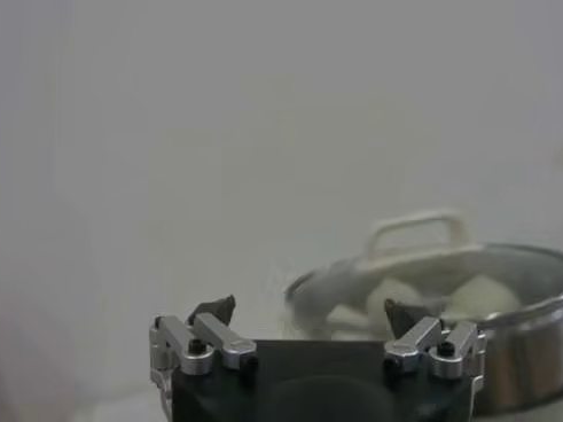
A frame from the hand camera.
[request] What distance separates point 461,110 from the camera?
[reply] The estimated depth of point 461,110 from the camera is 70.9 centimeters.
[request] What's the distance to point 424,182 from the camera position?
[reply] Looking through the camera, point 424,182 is about 72.2 centimeters away.
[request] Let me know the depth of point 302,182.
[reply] The distance between the lens and point 302,182 is 71.6 centimeters.
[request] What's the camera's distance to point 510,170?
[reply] In camera coordinates, point 510,170 has a depth of 72.2 centimeters.
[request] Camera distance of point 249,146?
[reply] Seen from the camera, point 249,146 lies at a depth of 69.8 centimeters.
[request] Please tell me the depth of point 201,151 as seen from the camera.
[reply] From the lens, point 201,151 is about 68.8 centimeters away.
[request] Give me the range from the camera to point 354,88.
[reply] The camera depth at point 354,88 is 70.2 centimeters.
